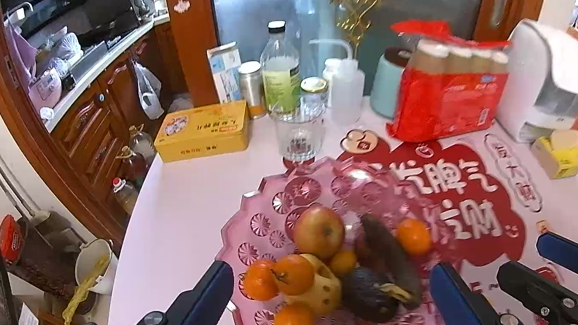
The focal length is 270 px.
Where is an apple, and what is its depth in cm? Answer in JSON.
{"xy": [319, 230], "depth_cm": 30.3}
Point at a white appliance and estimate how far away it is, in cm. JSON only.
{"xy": [529, 105], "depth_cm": 43.5}
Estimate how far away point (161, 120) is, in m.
1.489
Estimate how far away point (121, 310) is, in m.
0.270
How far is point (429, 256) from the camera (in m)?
0.301
